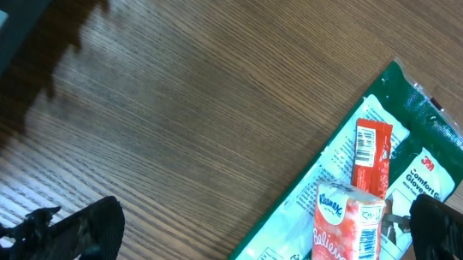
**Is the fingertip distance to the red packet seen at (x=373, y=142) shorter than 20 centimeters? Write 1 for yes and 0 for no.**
1

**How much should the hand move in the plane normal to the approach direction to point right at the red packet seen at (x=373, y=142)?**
right by 8.9 centimeters / down by 5.2 centimeters

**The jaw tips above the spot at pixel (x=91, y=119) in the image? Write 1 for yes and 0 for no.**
0

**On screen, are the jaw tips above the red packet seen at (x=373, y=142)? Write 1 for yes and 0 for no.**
0

